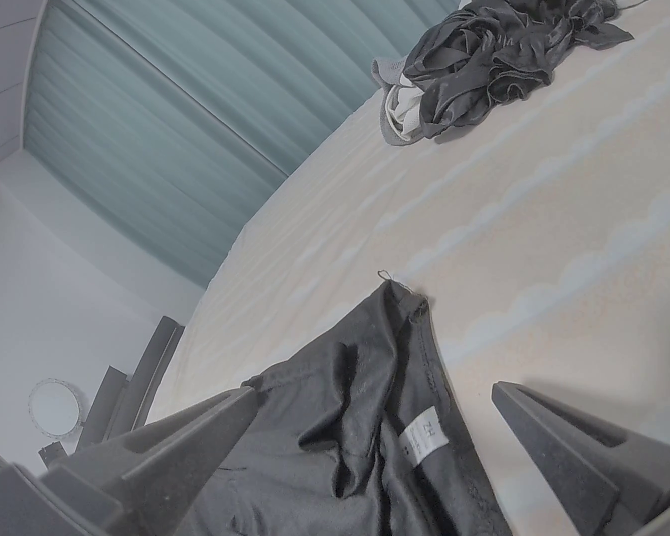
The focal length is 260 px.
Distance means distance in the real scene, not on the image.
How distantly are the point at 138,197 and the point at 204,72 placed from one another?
1.198m

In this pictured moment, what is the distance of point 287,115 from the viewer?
4.549 feet

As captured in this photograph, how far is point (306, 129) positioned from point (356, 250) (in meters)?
1.424

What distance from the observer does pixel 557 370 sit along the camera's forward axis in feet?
0.261

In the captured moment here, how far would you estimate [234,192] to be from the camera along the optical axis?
178.0 cm

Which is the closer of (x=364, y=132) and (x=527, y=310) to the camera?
(x=527, y=310)

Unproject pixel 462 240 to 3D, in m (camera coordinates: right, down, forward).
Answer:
(0.087, -0.019, 0.163)

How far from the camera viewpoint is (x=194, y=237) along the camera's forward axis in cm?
210.3

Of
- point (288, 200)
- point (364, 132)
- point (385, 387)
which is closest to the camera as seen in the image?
point (385, 387)

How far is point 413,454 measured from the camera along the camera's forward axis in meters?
0.105

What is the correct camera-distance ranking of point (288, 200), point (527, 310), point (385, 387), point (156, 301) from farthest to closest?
point (156, 301), point (288, 200), point (385, 387), point (527, 310)

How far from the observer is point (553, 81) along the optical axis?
0.527 feet

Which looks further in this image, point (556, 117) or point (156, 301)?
point (156, 301)

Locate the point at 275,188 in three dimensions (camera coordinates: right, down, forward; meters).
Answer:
(-0.412, -0.538, 1.722)

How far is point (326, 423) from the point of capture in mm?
146

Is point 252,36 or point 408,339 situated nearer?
point 408,339

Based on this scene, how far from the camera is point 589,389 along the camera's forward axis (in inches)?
2.58

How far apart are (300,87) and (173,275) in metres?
2.133

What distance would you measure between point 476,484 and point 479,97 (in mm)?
318

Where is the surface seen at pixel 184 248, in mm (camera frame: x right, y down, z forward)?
(-1371, -166, 2209)

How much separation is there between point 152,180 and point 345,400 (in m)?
2.258

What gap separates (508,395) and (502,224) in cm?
11.0

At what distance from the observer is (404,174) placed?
287mm
